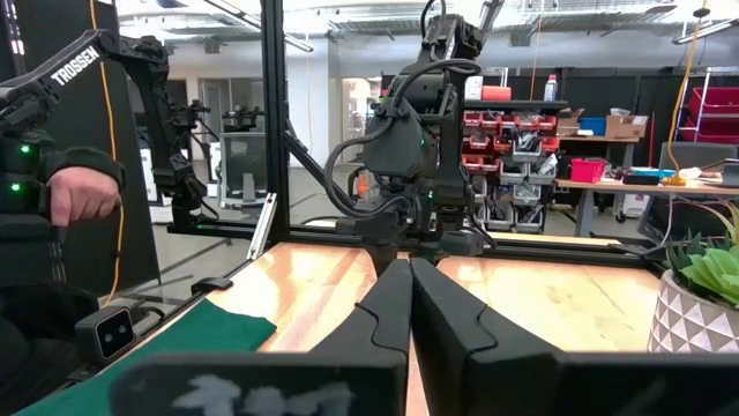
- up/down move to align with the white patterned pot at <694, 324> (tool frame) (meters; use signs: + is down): 0.13
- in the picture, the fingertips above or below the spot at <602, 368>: above
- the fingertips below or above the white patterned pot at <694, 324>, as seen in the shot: above
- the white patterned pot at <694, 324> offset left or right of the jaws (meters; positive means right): 0.25
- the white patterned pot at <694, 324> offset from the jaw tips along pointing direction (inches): 6
